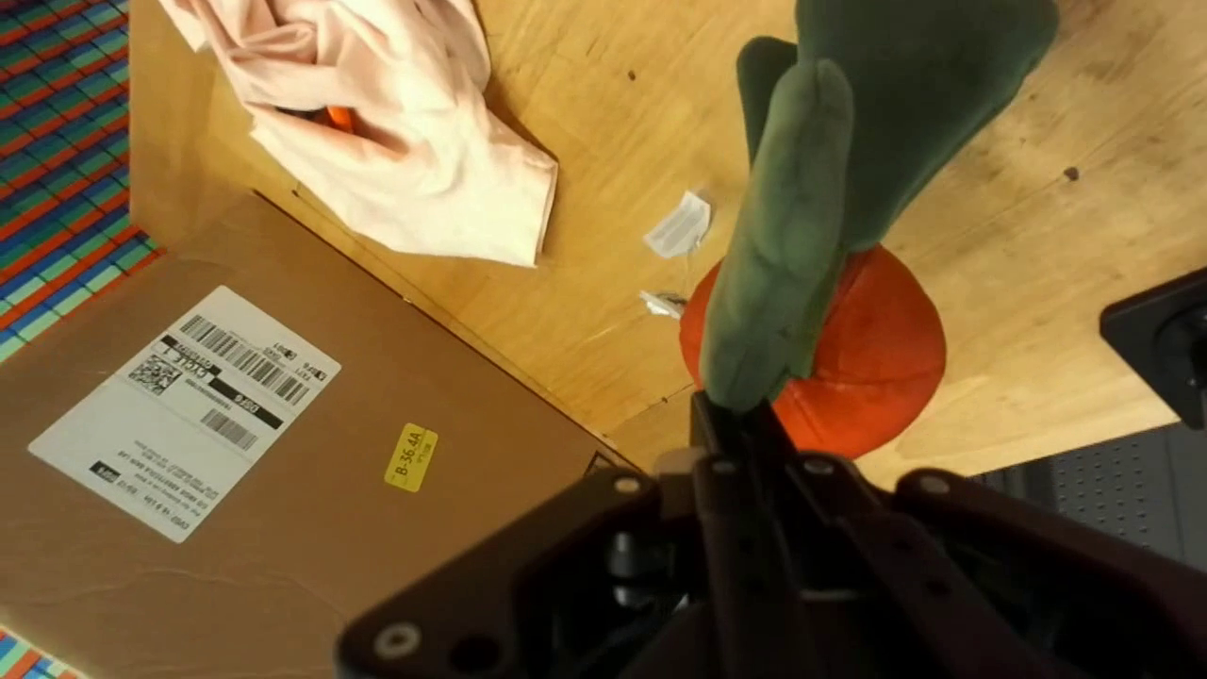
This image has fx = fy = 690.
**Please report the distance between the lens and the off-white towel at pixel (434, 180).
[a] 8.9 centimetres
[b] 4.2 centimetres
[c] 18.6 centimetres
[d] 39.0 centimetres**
d

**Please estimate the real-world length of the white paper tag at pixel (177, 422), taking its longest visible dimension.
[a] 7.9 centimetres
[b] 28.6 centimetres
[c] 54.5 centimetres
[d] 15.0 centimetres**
d

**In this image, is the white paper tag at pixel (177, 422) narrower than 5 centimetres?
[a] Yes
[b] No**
b

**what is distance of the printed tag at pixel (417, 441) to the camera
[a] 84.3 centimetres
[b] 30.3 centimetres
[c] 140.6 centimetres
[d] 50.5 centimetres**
d

